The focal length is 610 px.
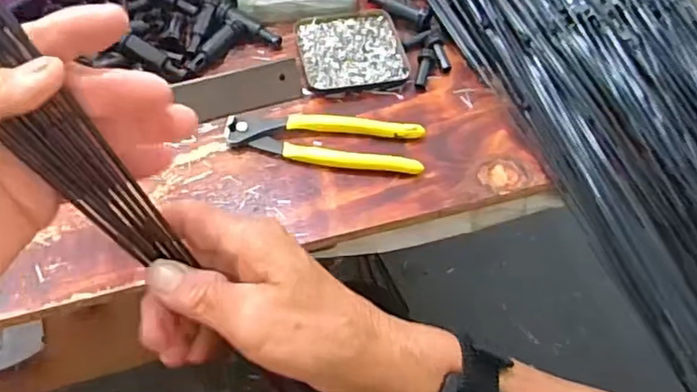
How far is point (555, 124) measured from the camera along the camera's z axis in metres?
0.542

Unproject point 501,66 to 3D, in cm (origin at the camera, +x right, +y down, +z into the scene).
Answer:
(14.1, -12.0, 56.7)

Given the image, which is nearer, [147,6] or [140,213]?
[140,213]

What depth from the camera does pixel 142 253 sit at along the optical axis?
0.294 m

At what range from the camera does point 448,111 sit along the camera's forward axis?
0.554 m

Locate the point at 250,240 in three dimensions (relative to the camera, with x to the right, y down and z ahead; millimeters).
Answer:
(-46, 21, 287)

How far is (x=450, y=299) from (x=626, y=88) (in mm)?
739

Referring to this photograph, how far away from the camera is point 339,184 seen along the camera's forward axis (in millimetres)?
511

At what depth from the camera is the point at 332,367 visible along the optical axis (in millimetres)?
280

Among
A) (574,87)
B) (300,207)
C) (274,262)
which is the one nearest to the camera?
(274,262)

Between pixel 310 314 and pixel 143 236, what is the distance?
89 millimetres

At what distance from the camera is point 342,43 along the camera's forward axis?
585 millimetres

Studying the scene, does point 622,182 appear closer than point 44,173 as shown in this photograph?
No

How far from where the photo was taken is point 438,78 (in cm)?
57.5

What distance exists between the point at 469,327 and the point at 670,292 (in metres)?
0.766

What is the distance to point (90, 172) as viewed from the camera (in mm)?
275

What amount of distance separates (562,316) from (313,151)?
0.844m

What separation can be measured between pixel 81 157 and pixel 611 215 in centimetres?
39.8

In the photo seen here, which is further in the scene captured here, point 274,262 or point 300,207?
point 300,207

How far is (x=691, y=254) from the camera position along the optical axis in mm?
473

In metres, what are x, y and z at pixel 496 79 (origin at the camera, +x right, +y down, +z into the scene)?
(0.136, -0.106, 0.562)

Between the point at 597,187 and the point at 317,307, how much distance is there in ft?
1.061

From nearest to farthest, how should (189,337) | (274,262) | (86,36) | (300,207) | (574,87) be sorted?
(86,36), (274,262), (189,337), (300,207), (574,87)
